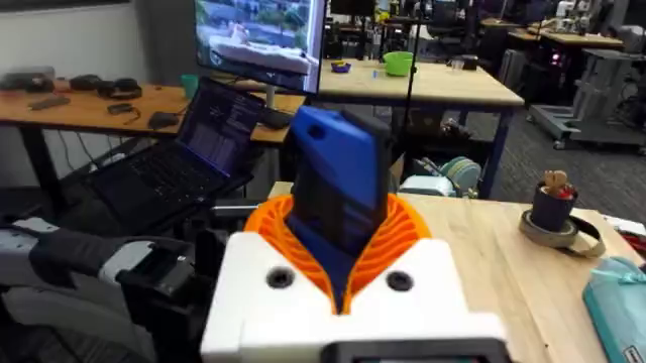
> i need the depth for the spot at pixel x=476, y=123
Approx. 3.98 metres
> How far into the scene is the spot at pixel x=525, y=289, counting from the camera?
Approx. 0.64 metres
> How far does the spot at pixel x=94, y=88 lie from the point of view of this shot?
Approx. 1.91 metres
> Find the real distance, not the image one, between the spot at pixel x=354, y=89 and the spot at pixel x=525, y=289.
Approx. 1.89 metres
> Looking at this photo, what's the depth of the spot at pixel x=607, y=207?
Approx. 2.63 metres
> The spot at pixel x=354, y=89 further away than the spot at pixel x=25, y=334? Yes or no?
Yes
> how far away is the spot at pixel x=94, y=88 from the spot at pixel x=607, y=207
Approx. 3.35 metres
